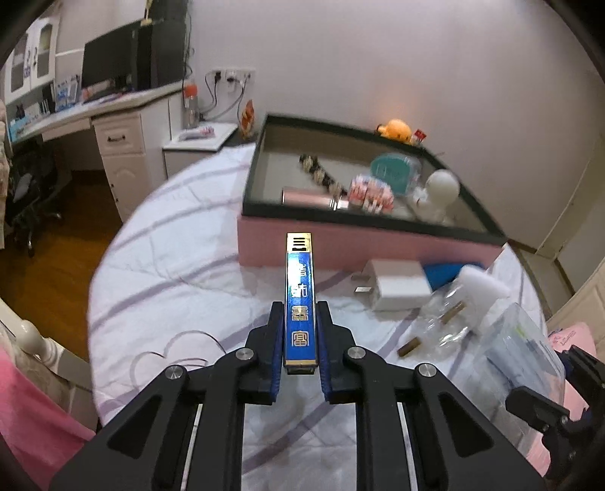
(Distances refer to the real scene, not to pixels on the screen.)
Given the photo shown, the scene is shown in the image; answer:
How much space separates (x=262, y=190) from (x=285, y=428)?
0.22 m

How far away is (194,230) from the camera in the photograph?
19.2cm

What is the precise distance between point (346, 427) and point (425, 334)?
98 mm

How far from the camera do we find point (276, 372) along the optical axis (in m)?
0.08

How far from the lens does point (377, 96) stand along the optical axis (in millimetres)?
1063

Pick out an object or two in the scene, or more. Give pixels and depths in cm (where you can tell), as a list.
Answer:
- slim glossy blue-and-gold bar [299, 302]: 11.3 cm
- desk [114, 110]
- quilted bedcover [182, 271]: 16.1 cm

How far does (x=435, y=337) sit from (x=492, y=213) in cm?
219.9

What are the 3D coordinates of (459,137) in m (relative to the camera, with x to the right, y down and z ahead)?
(1.097, -0.753, 1.154)

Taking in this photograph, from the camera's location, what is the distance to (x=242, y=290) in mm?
161

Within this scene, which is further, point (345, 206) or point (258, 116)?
point (258, 116)

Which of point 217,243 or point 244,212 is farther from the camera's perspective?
point 217,243

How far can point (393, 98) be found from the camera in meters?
1.05

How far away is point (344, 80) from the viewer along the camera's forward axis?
3.319 ft

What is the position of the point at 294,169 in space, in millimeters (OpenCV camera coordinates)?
(-3, -104, 294)

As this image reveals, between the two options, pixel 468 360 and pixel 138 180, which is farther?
pixel 138 180

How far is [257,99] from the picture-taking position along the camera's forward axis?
1.11 metres

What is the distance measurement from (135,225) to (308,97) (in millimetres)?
1246

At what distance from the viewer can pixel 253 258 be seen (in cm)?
17.4
